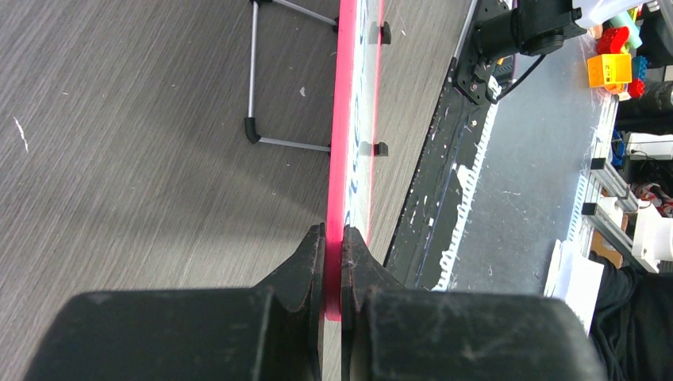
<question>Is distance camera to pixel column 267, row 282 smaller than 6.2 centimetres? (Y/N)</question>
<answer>N</answer>
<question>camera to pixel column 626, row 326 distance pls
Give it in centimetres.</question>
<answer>89.8 centimetres</answer>
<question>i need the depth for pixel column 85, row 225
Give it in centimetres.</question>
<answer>26.9 centimetres</answer>
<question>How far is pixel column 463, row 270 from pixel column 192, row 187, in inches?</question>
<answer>16.2 inches</answer>
